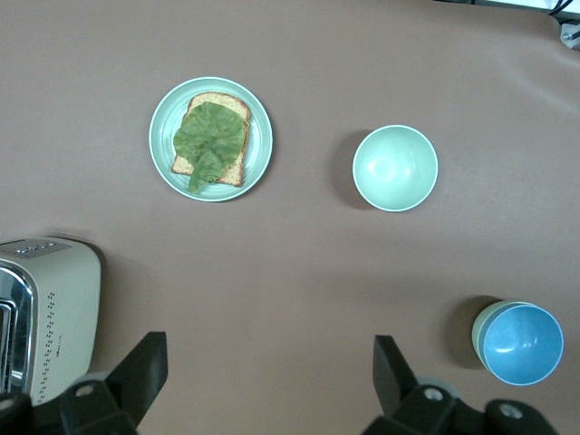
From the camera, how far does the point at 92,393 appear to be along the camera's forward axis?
103mm

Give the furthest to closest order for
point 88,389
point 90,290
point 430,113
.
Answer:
point 430,113 → point 90,290 → point 88,389

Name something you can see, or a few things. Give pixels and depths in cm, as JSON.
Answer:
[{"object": "blue bowl", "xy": [523, 344], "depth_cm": 60.3}]

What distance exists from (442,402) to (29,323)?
1.651 ft

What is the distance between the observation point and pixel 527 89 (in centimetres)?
59.7

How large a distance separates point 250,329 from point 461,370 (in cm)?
39.2

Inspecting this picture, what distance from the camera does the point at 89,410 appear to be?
9.6 cm

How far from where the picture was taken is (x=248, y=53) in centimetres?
58.1

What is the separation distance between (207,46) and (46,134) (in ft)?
1.006

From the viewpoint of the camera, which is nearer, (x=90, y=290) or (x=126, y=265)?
(x=90, y=290)

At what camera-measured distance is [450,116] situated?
23.57 inches

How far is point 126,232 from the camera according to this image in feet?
1.977

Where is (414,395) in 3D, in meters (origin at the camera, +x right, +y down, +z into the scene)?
(0.037, 0.053, 0.106)

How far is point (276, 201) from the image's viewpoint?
605mm

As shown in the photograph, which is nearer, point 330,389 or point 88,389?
point 88,389

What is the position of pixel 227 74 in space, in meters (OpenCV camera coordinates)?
(-0.108, -0.244, 0.583)

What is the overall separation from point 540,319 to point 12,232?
901 mm

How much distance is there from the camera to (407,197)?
1.898ft
